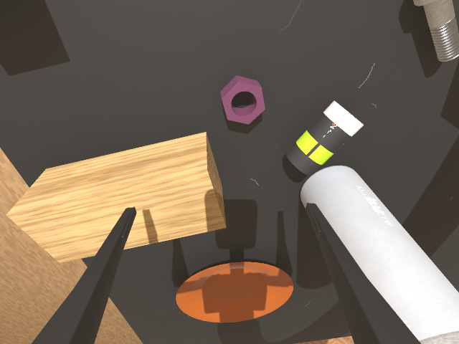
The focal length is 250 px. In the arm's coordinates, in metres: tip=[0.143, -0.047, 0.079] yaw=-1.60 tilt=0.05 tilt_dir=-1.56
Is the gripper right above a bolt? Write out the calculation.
Bolt: at (442, 27)
Spot straight below the gripper: (216, 146)
Offset right in the picture ≈ 0.131 m
Offset up in the picture ≈ 0.081 m
Picture right, in the arm's axes = (cos(yaw), sin(yaw)) = (cos(-1.60), sin(-1.60)) = (-0.029, -1.000)
Picture up, in the arm's axes = (-sin(yaw), cos(yaw)) = (1.000, -0.029)
Move = offset right × picture right + offset up × picture up = 0.131 × (-0.029, -1.000) + 0.081 × (1.000, -0.029) = (0.077, -0.133) m
Target = tip + move = (0.143, -0.047) + (0.077, -0.133) = (0.220, -0.180) m
Length of the move = √(0.077² + (-0.133)²) = 0.154 m
Lined up (within 0.02 m)? 0.154 ≥ 0.02, so no
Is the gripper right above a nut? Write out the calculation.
Nut: at (248, 110)
Spot straight below the gripper: (216, 146)
Offset right in the picture ≈ 0.022 m
Offset up in the picture ≈ 0.032 m
Picture right, in the arm's axes = (cos(yaw), sin(yaw)) = (cos(-1.60), sin(-1.60)) = (-0.029, -1.000)
Picture up, in the arm's axes = (-sin(yaw), cos(yaw)) = (1.000, -0.029)
Move = offset right × picture right + offset up × picture up = 0.022 × (-0.029, -1.000) + 0.032 × (1.000, -0.029) = (0.031, -0.023) m
Target = tip + move = (0.143, -0.047) + (0.031, -0.023) = (0.174, -0.070) m
Length of the move = √(0.031² + (-0.023)²) = 0.039 m
Lined up (within 0.02 m)? 0.039 ≥ 0.02, so no
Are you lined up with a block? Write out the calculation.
Block: at (120, 182)
Spot straight below the gripper: (216, 146)
Offset right in the picture ≈ -0.061 m
Offset up in the picture ≈ 0.001 m
Picture right, in the arm's axes = (cos(yaw), sin(yaw)) = (cos(-1.60), sin(-1.60)) = (-0.029, -1.000)
Picture up, in the arm's axes = (-sin(yaw), cos(yaw)) = (1.000, -0.029)
Move = offset right × picture right + offset up × picture up = -0.061 × (-0.029, -1.000) + 0.001 × (1.000, -0.029) = (0.003, 0.061) m
Target = tip + move = (0.143, -0.047) + (0.003, 0.061) = (0.146, 0.014) m
Length of the move = √(0.003² + 0.061²) = 0.061 m
Lined up (within 0.02 m)? 0.061 ≥ 0.02, so no
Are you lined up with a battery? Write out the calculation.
Battery: at (323, 138)
Spot straight below the gripper: (216, 146)
Offset right in the picture ≈ 0.072 m
Offset up in the picture ≈ 0.016 m
Picture right, in the arm's axes = (cos(yaw), sin(yaw)) = (cos(-1.60), sin(-1.60)) = (-0.029, -1.000)
Picture up, in the arm's axes = (-sin(yaw), cos(yaw)) = (1.000, -0.029)
Move = offset right × picture right + offset up × picture up = 0.072 × (-0.029, -1.000) + 0.016 × (1.000, -0.029) = (0.014, -0.072) m
Target = tip + move = (0.143, -0.047) + (0.014, -0.072) = (0.157, -0.119) m
Length of the move = √(0.014² + (-0.072)²) = 0.073 m
Lined up (within 0.02 m)? 0.073 ≥ 0.02, so no
